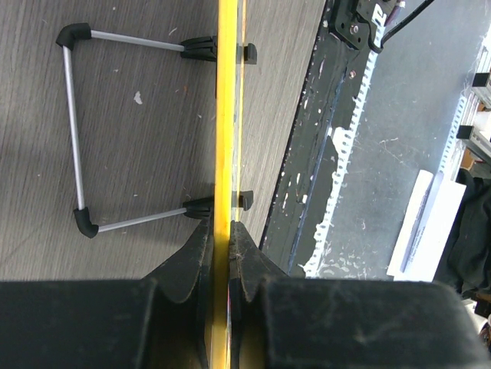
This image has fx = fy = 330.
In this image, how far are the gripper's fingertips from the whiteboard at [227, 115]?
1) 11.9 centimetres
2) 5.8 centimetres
2)
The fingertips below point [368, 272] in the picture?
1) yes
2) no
2)
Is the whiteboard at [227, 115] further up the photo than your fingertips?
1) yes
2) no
1)
